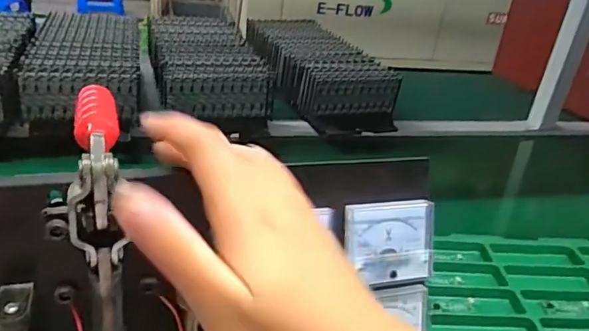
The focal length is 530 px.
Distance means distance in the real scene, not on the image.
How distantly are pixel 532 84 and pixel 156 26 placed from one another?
80.5 centimetres

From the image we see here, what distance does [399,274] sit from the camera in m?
0.375

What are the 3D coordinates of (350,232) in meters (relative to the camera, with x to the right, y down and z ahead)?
(0.039, 0.046, 0.365)

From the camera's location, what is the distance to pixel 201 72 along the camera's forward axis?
83.8 centimetres

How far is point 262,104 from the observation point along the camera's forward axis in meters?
0.875

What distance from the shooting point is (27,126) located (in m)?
0.763

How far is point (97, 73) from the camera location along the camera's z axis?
775mm

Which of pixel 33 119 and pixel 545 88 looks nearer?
pixel 33 119

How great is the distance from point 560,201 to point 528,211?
4.64 inches

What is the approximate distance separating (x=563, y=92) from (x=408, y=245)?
0.835 metres

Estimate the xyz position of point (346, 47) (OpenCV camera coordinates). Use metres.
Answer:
(0.105, -0.237, 1.068)

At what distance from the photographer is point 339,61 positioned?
3.194 feet

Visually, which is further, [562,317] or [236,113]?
[236,113]

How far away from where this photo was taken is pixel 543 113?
108.7 centimetres

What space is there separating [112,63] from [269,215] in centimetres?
68.4

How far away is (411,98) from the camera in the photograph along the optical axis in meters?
1.523

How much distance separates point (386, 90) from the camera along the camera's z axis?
37.12 inches

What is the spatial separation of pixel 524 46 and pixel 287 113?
0.606 m

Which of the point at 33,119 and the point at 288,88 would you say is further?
the point at 288,88

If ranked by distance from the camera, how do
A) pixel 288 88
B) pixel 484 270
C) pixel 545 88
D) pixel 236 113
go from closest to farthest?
pixel 484 270, pixel 236 113, pixel 288 88, pixel 545 88

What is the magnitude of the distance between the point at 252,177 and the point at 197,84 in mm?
627

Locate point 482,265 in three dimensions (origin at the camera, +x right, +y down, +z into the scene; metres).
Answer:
(0.222, 0.118, 0.629)

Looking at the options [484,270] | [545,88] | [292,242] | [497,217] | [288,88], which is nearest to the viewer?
[292,242]
